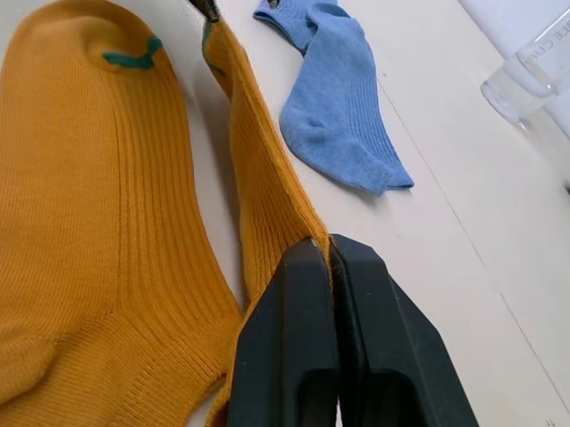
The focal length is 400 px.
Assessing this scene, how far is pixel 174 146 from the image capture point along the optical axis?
179 millimetres

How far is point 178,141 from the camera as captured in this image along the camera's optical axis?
0.181 meters

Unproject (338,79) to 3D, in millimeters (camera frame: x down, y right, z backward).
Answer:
(-100, 39, -292)

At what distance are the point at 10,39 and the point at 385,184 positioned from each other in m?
0.203

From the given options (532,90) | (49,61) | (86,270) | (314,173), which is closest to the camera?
(86,270)

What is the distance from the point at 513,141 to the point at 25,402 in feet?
1.639

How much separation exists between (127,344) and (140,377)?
1.1 cm

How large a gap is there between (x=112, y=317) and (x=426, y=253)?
186mm

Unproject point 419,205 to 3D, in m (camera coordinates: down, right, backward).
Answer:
(-0.005, 0.093, -0.271)

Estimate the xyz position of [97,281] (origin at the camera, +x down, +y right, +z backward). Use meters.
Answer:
(0.022, -0.061, -0.129)

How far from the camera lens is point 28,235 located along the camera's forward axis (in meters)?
0.128

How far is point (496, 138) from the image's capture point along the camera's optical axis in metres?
0.427

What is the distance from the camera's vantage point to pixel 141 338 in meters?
0.128

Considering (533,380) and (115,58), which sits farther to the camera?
(533,380)

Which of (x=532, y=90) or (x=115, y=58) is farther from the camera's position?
(x=532, y=90)

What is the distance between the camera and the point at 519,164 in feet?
1.388

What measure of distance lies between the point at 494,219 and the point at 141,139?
279mm

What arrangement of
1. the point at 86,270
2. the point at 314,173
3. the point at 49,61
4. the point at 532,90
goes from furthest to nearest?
the point at 532,90 > the point at 314,173 > the point at 49,61 > the point at 86,270

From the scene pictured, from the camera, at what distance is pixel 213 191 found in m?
0.183

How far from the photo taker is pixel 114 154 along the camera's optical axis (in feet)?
0.521

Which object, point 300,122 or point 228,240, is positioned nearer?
point 228,240

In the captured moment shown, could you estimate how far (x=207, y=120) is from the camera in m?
0.206

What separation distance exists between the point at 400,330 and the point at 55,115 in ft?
0.514
